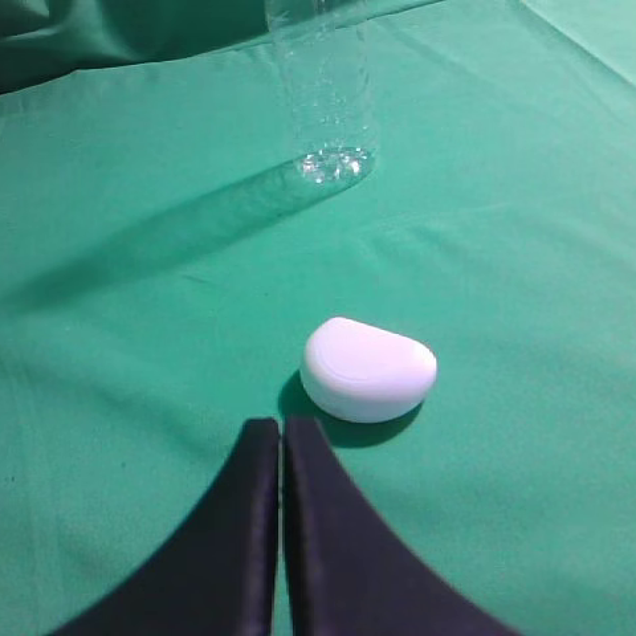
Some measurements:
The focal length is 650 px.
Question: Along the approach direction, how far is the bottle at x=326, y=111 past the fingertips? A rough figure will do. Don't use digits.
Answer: three hundred eighteen millimetres

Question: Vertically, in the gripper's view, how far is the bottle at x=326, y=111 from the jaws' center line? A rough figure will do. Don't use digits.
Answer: up thirty-four millimetres

